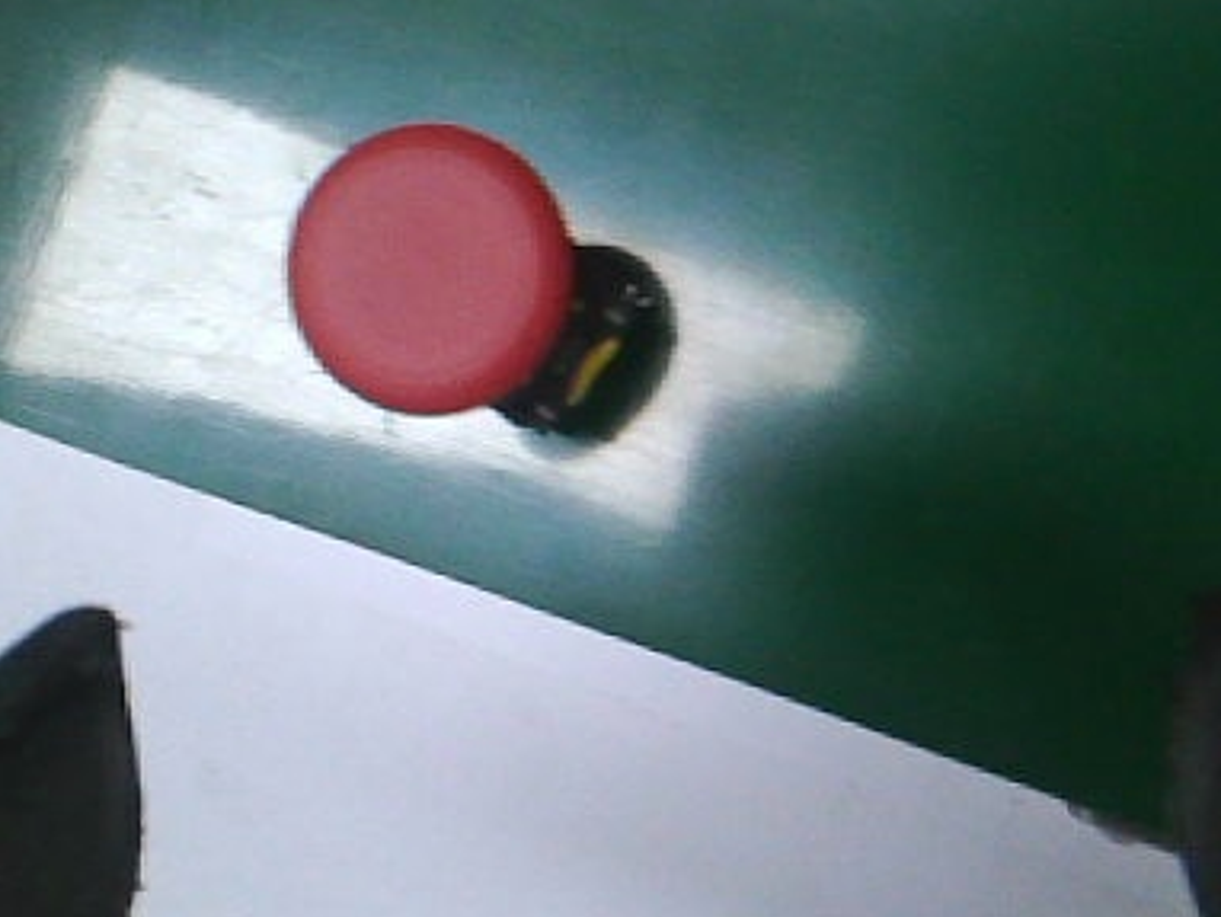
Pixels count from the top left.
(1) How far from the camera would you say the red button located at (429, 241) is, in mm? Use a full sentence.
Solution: In camera coordinates, the red button located at (429, 241) has a depth of 142 mm.
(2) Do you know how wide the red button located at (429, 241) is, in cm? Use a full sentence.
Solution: The span of the red button located at (429, 241) from edge to edge is 2.6 cm.
